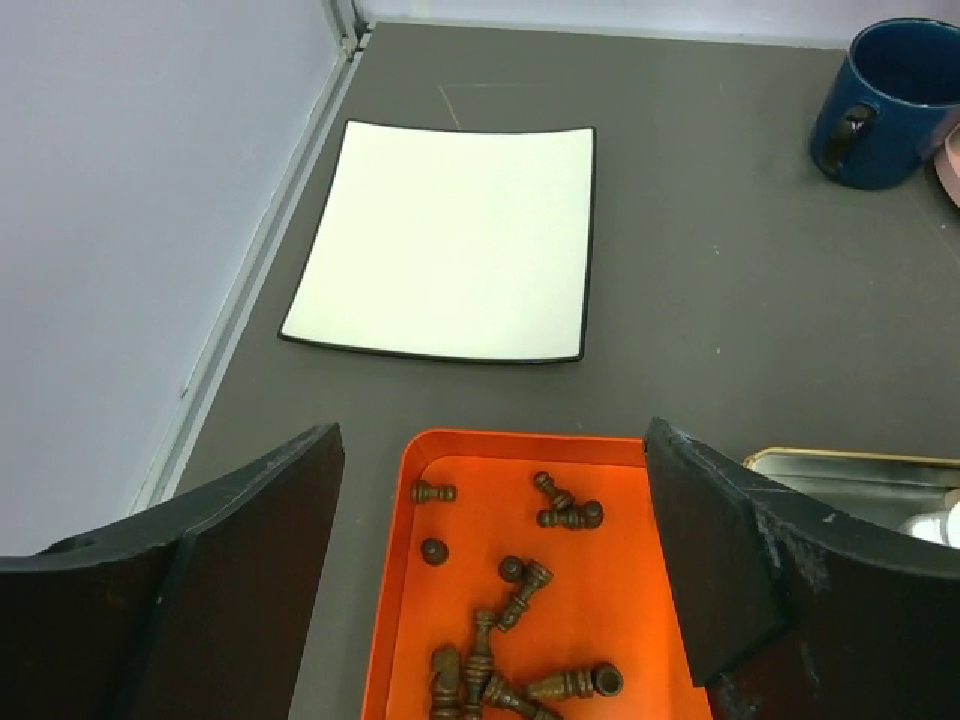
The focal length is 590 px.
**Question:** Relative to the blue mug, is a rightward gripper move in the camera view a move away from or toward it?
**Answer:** Toward

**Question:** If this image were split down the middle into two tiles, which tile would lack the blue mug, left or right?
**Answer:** Left

